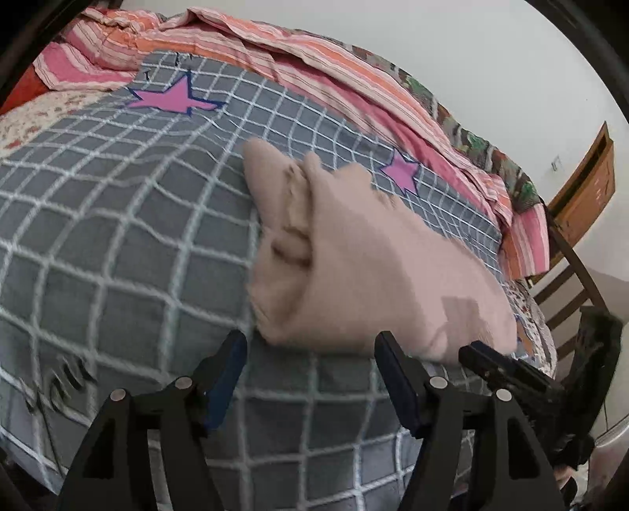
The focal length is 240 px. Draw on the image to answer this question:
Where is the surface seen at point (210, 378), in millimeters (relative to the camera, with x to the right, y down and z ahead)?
(-36, 38, 76)

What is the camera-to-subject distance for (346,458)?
0.387ft

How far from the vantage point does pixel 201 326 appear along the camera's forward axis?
0.362ft

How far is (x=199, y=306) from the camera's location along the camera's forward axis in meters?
0.115

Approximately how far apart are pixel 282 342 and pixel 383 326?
5.8cm

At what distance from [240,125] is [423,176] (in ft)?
1.297

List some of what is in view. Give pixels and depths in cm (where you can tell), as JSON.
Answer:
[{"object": "dark lettering", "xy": [59, 385]}, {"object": "grey checked blanket", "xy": [118, 235], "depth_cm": 10.5}]

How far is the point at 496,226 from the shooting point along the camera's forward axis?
23.95 inches

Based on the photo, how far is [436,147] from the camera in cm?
46.3

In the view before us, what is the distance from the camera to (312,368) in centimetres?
12.7

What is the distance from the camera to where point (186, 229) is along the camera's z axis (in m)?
0.136

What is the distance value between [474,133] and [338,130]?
58.2cm

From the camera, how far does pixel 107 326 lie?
0.084m

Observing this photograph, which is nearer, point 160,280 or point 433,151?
point 160,280

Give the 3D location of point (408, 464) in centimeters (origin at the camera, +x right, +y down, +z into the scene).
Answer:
(7.7, 15.1, 13.4)

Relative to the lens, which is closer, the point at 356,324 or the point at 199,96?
the point at 356,324

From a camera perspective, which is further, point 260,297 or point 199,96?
point 199,96

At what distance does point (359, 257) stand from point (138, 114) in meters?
0.317
